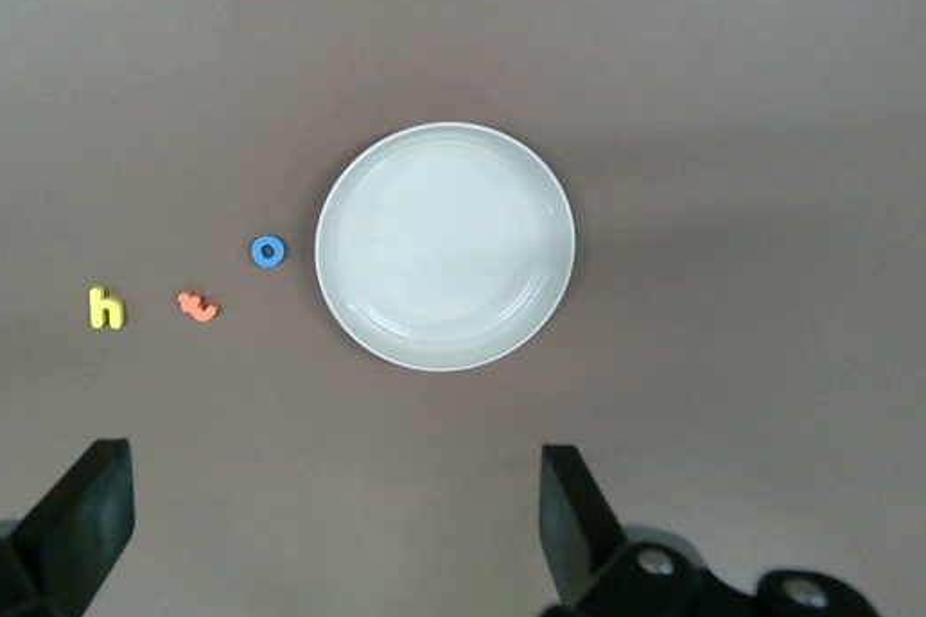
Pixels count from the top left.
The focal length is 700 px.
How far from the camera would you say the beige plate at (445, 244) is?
I'd estimate 54.8 cm.
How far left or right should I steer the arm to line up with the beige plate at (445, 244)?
Estimate: 6.0 cm right.
